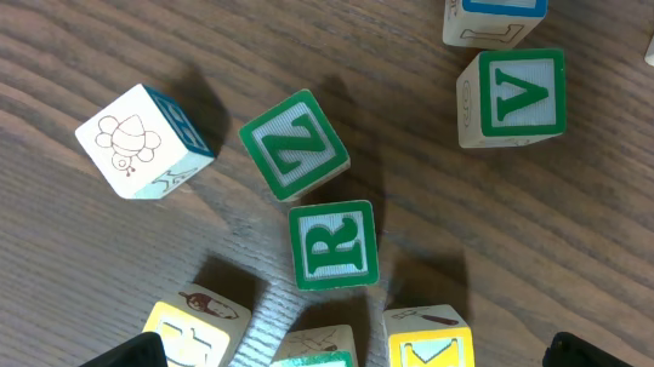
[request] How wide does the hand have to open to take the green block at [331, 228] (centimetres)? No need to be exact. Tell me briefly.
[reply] About 3 centimetres, judging by the image.
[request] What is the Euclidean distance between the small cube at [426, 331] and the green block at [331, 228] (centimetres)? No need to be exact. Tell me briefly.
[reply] Around 5 centimetres, point to point.
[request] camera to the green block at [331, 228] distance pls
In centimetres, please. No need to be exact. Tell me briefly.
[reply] 14 centimetres from the camera.
